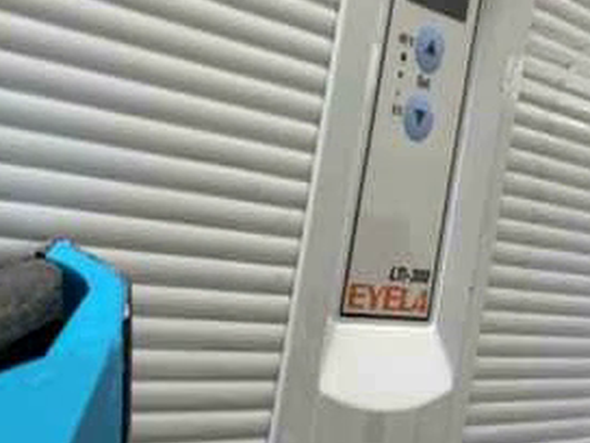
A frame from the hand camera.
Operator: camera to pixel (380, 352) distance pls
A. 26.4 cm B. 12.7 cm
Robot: A.
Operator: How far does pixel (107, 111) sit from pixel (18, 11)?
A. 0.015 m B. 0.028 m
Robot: B.
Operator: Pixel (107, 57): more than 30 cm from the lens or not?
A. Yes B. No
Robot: B.
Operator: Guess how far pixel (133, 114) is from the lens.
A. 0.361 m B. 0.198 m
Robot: B.
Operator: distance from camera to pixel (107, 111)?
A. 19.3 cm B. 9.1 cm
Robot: A.
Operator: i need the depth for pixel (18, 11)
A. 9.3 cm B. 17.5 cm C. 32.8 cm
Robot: B.
